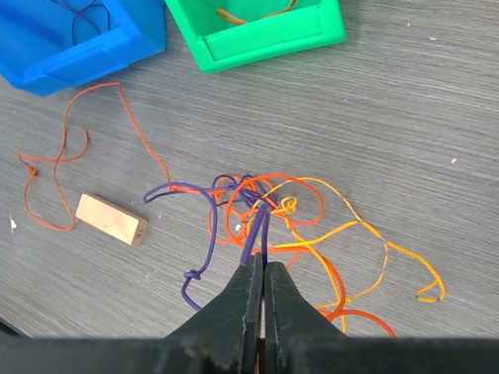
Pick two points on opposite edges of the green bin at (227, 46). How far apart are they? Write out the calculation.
True size ~ 12.3 cm
Edge pixels: (178, 26), (343, 26)
Size in pixels = 343 - 178 = 165 px
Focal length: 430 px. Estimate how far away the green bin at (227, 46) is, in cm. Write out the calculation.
Distance = focal length * true size / size in pixels = 430 * 12.3 / 165 = 32.1 cm
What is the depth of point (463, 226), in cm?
29.2
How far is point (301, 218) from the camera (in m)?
0.34
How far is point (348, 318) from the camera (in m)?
0.32
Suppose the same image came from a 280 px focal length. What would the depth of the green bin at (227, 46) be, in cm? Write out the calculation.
Distance = focal length * true size / size in pixels = 280 * 12.3 / 165 = 20.9 cm
